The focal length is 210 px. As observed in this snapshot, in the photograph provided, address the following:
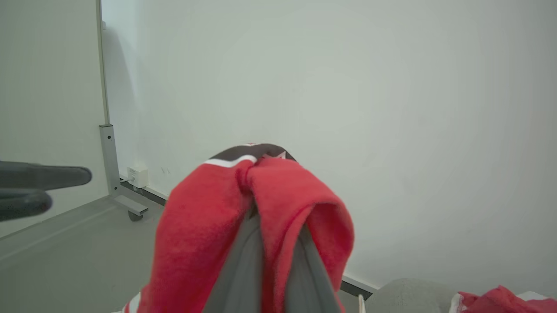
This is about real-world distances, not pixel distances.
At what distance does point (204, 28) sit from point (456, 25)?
2.245ft

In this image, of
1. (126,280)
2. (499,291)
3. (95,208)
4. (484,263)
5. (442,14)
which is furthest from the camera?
(95,208)

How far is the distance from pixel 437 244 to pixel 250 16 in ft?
2.738

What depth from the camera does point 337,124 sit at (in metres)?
0.591

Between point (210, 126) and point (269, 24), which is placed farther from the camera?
point (210, 126)

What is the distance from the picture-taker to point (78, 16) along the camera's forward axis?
629 mm

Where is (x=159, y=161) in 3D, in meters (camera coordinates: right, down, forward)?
(-0.524, -0.050, 0.948)

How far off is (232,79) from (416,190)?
2.087 ft

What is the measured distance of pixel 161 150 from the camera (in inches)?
36.32

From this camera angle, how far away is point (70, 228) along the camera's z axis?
789 millimetres

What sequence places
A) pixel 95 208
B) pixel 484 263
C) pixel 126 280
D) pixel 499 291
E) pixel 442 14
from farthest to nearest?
pixel 95 208 → pixel 126 280 → pixel 484 263 → pixel 442 14 → pixel 499 291

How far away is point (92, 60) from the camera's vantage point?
2.289 ft

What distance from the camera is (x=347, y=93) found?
55.8 centimetres

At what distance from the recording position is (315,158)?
2.118 feet

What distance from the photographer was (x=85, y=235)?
77.5 centimetres

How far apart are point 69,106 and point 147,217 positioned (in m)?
0.501

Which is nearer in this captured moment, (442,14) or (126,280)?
(442,14)

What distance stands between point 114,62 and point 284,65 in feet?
2.610

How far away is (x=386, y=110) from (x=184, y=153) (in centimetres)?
74.2

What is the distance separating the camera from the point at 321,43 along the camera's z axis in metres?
0.549

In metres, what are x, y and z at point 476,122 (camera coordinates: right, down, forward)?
(0.454, -0.114, 0.460)

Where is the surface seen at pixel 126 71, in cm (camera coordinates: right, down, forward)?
(-63.1, -42.7, 87.3)

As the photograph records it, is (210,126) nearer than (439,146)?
No
